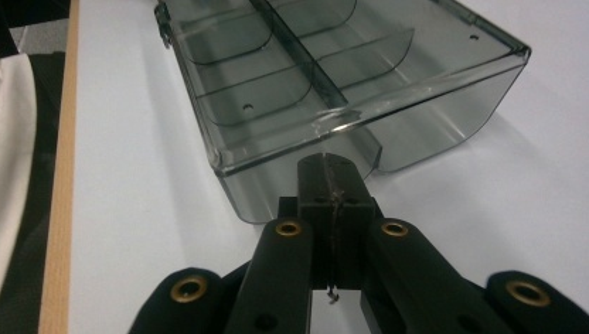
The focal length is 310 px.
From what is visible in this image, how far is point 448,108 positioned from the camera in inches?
4.60

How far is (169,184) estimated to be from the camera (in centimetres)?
14.8

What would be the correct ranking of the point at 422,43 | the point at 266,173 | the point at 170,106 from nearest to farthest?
the point at 266,173 < the point at 422,43 < the point at 170,106

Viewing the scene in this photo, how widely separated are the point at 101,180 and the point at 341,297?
12.7cm

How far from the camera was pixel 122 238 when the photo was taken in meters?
0.13

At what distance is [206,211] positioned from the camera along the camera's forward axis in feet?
0.45

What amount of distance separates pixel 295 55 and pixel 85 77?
0.14 metres

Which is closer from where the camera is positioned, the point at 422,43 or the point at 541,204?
the point at 541,204

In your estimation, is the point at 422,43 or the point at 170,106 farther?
the point at 170,106

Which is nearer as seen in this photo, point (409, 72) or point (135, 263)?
point (135, 263)

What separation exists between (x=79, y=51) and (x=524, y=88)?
292 millimetres

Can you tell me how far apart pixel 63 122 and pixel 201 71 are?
0.09 meters

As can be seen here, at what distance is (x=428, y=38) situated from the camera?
0.15m

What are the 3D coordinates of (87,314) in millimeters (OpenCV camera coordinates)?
(-78, 56, 115)

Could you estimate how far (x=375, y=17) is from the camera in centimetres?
18.8

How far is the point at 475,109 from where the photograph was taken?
0.13 metres

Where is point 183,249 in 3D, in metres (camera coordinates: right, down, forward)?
(-0.046, 0.035, 0.128)

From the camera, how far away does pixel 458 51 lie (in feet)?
0.46

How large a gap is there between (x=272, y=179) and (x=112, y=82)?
161mm

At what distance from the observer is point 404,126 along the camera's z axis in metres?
0.11

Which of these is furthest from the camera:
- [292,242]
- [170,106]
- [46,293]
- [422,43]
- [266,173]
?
[170,106]

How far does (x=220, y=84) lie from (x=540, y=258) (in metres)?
0.17

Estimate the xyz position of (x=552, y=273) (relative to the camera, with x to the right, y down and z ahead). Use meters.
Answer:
(0.096, 0.040, 0.114)
